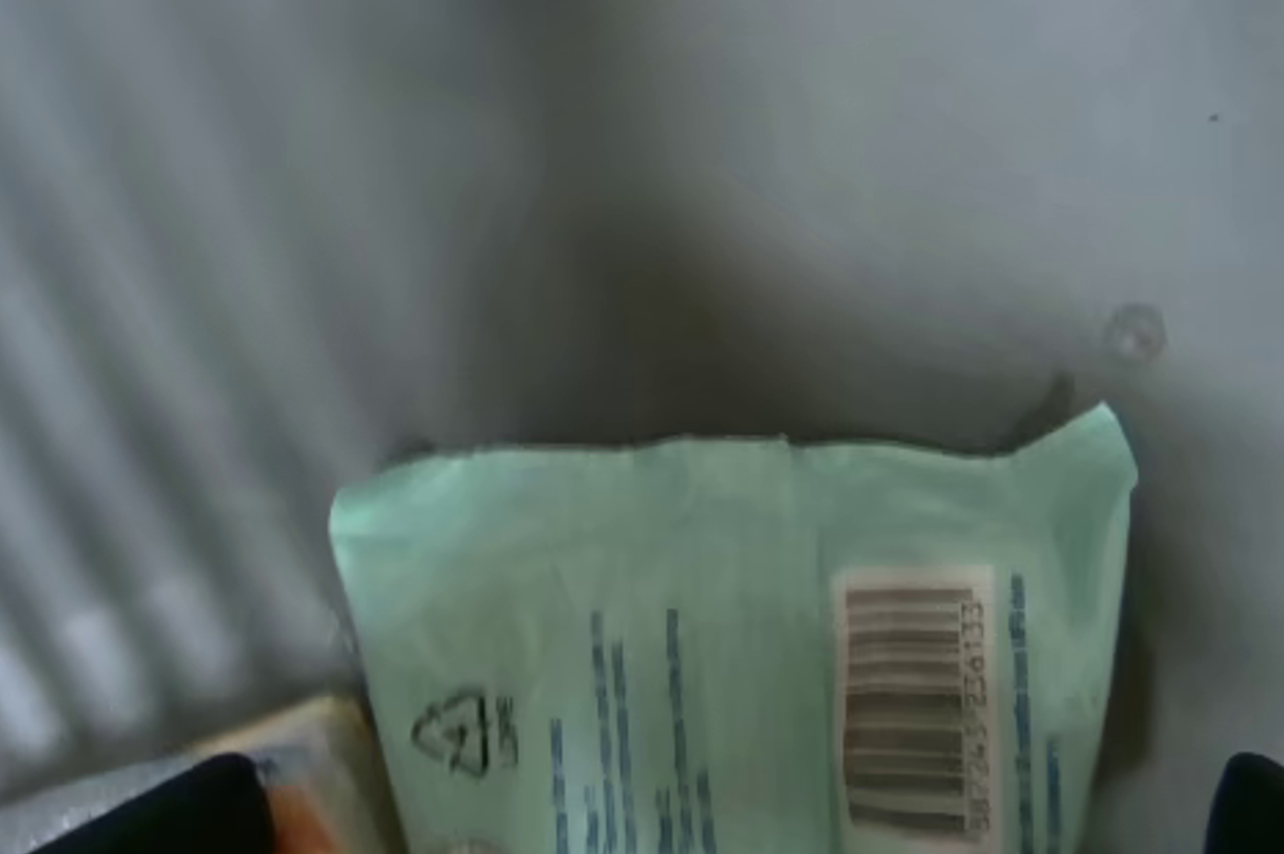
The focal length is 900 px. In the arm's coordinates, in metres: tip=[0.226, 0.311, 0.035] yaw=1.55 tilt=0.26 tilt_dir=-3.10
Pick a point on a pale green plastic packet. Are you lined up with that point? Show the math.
Pale green plastic packet: pixel (670, 684)
Going straight down, the gripper lands at: (717, 807)
Error right in the image ≈ -0.004 m
Error up in the image ≈ 0.014 m
Image right, in the arm's axes = (cos(yaw), sin(yaw)) = (cos(1.55), sin(1.55)) = (0.021, 1.000)
Image up, in the arm's axes = (-sin(yaw), cos(yaw)) = (-1.000, 0.021)
Move = error right · image right + error up · image up = -0.004 · (0.021, 1.000) + 0.014 · (-1.000, 0.021) = (-0.014, -0.004) m
Goal = tip + move = (0.226, 0.311) + (-0.014, -0.004) = (0.212, 0.307) m
Distance to move = √((-0.014)² + (-0.004)²) = 0.015 m
Lined up (within 0.02 m)? 0.015 < 0.02, so yes
